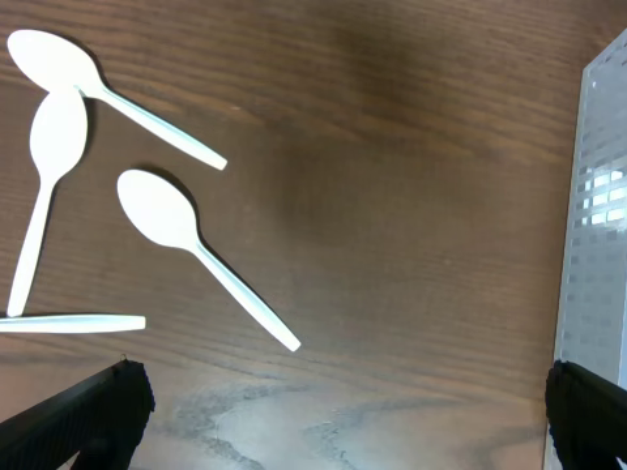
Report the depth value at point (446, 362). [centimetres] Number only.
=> 30.1
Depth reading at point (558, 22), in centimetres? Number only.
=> 33.0
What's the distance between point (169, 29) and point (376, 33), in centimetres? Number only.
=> 15.7
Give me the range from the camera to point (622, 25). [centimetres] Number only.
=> 33.0
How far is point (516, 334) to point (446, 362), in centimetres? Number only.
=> 5.7
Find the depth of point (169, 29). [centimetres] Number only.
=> 32.5
